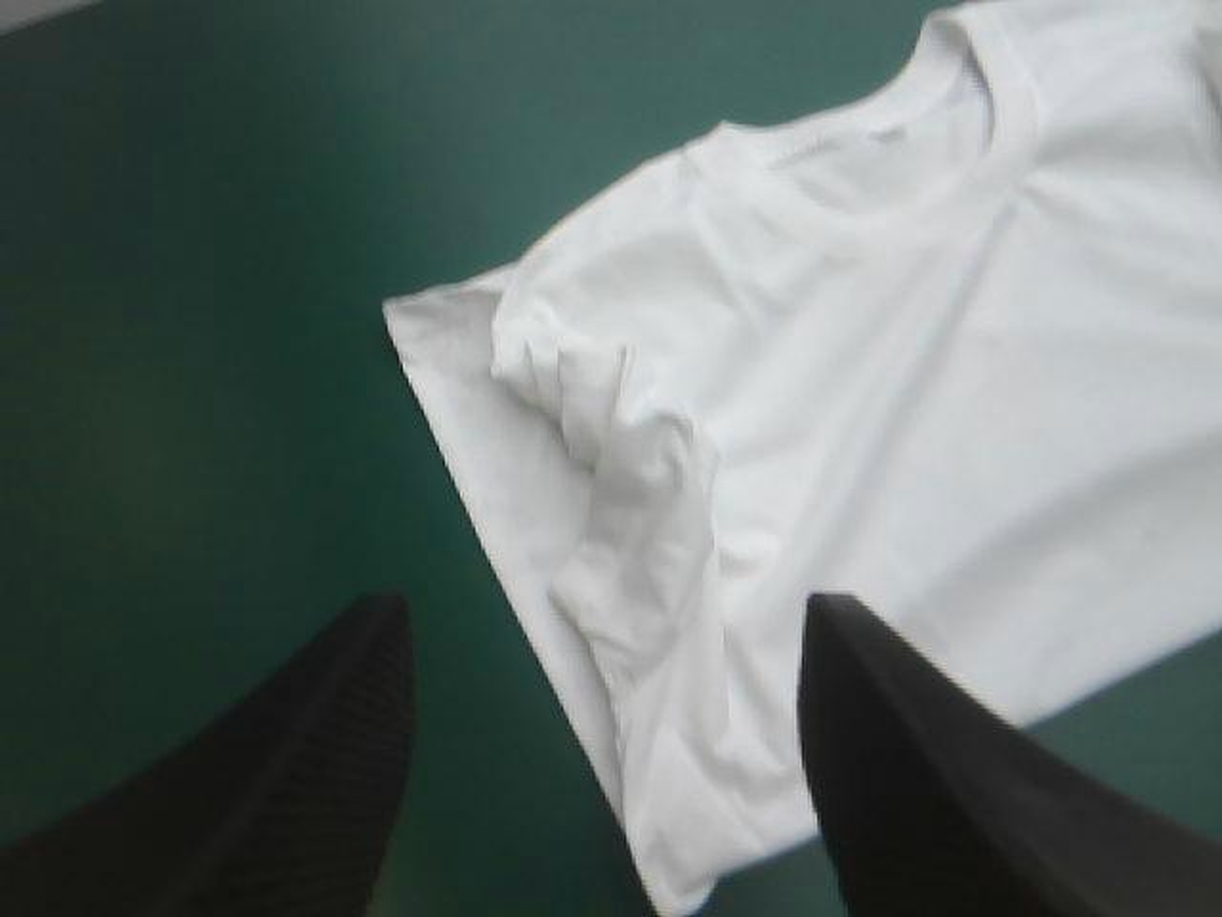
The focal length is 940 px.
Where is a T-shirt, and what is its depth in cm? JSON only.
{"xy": [884, 348], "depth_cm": 44.2}
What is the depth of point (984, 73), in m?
0.50
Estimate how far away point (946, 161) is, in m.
0.48
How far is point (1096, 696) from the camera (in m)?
0.38
